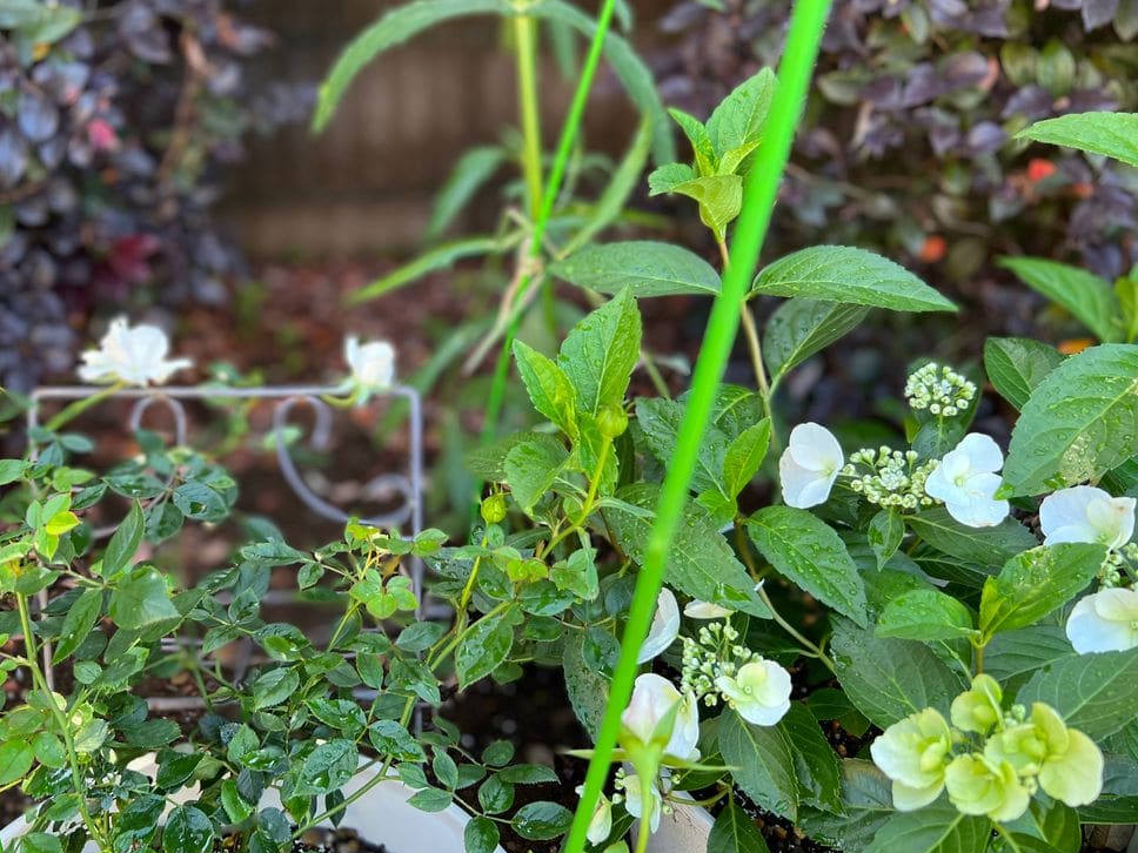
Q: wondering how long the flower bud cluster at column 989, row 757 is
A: 7.9 cm
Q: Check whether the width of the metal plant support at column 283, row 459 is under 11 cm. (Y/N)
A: N
